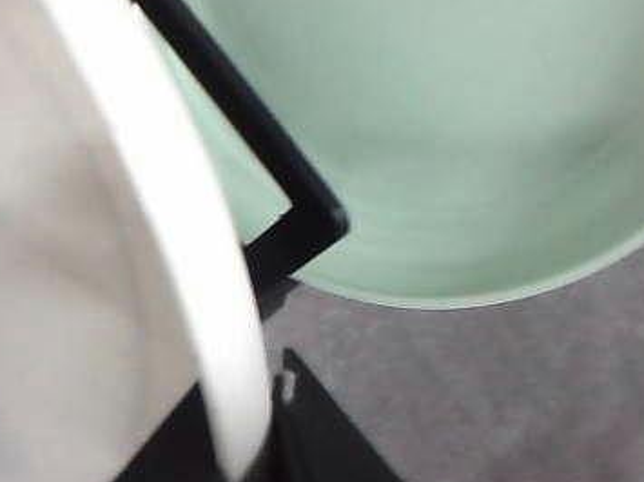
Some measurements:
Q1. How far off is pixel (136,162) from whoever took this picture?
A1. 82 mm

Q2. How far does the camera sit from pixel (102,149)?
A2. 119 mm

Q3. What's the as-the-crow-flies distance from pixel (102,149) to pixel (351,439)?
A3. 55 mm

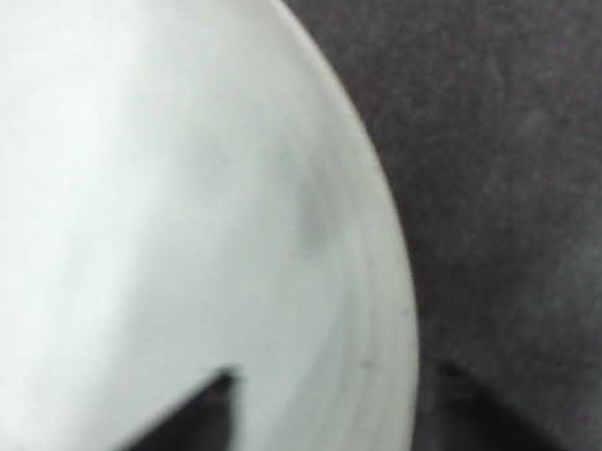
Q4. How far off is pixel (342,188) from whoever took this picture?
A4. 130 mm

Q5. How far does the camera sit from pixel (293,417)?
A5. 148 mm

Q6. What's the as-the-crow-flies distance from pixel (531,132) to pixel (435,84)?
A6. 22 mm

